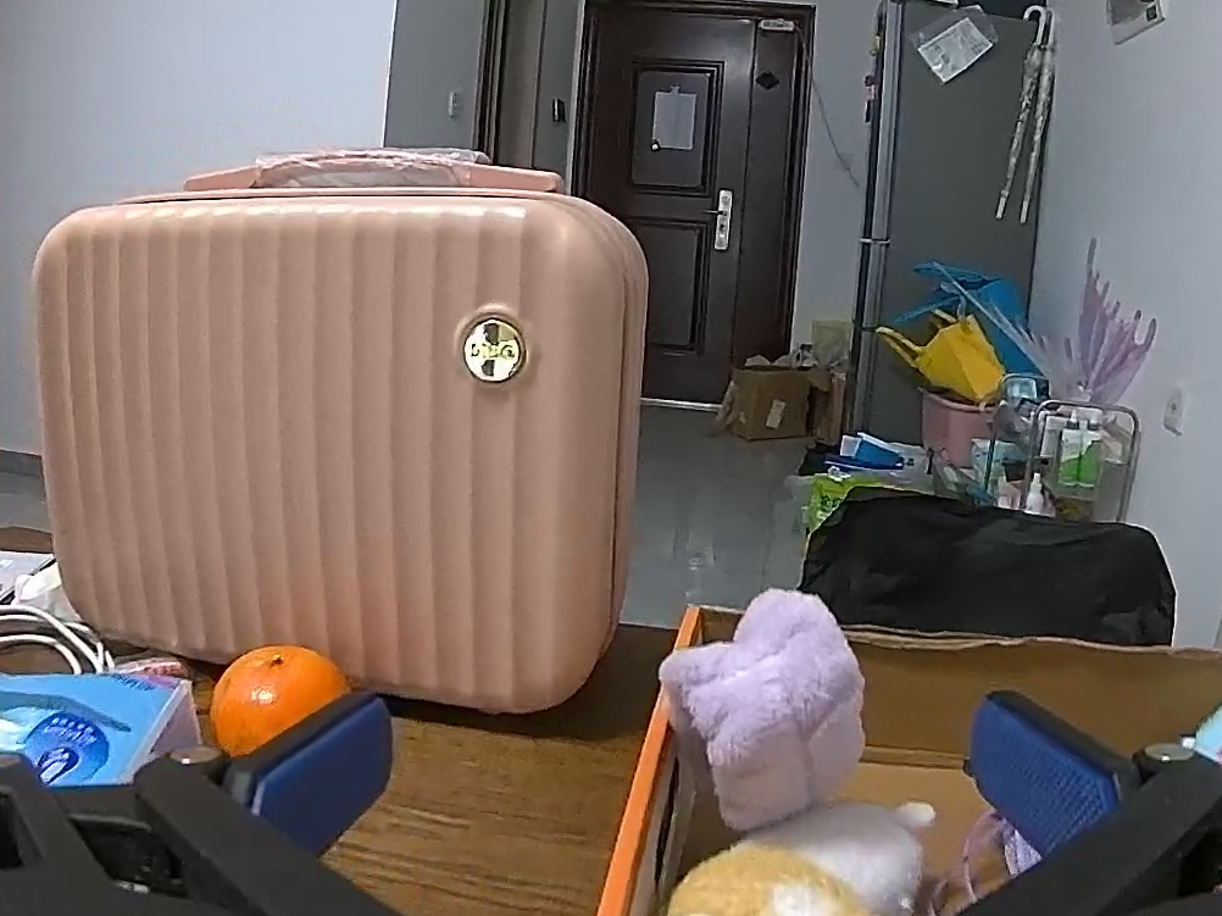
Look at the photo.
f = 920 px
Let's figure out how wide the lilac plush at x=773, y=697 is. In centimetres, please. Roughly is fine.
5 cm
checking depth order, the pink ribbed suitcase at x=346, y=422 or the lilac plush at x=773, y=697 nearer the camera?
the lilac plush
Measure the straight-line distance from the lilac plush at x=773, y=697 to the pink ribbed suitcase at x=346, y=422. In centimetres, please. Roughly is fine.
22 cm
